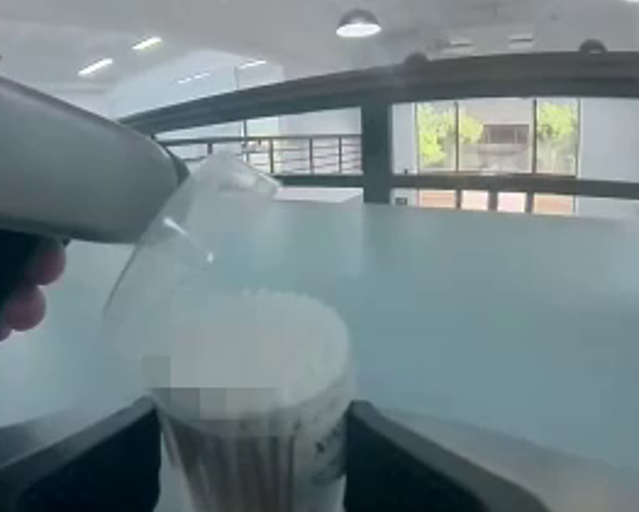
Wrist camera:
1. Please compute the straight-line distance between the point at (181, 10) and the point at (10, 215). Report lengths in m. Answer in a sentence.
My estimate is 5.053 meters.
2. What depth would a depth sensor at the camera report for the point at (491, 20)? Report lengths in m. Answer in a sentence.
It's 4.856 meters away.
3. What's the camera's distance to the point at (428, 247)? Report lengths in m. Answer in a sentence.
It's roughly 0.449 meters from the lens.
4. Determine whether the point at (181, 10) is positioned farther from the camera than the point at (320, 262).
yes
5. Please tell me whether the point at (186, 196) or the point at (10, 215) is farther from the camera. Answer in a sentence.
That's the point at (186, 196).
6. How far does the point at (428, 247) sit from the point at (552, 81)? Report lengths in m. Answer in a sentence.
I get 0.421 meters.
